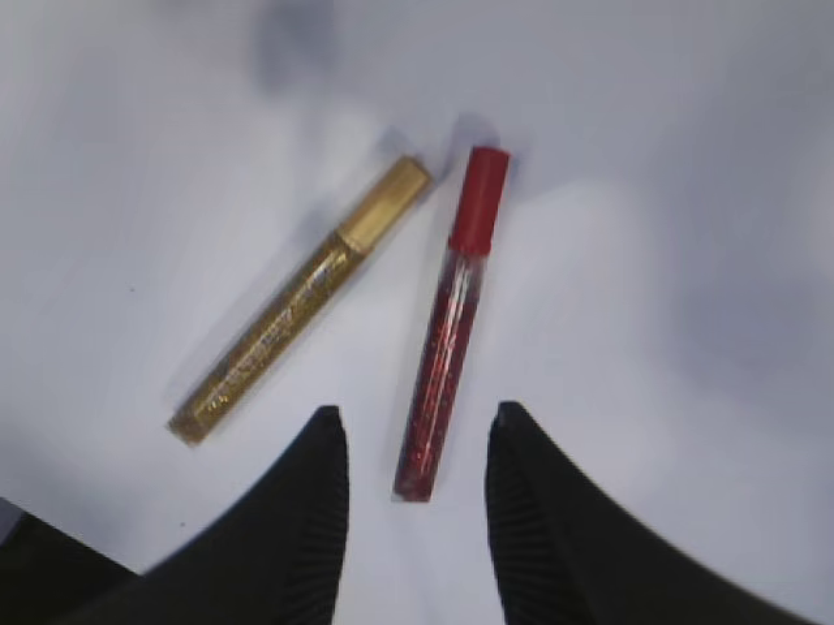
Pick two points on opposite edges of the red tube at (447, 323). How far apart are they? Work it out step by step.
Actual span ≈ 1.3 cm
Endpoints: (430, 320), (471, 329)
Span in the image = sqrt((471 - 430)^2 + (329 - 320)^2) = 42 px
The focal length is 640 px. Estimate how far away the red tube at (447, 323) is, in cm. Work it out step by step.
Distance = focal length * actual span / span in the image = 640 * 1.3 / 42 = 19.8 cm
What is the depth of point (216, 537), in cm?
7.6
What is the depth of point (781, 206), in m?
0.196
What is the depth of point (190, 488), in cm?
24.5
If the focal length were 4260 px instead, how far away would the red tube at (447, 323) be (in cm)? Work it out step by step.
Distance = focal length * actual span / span in the image = 4260 * 1.3 / 42 = 131.9 cm
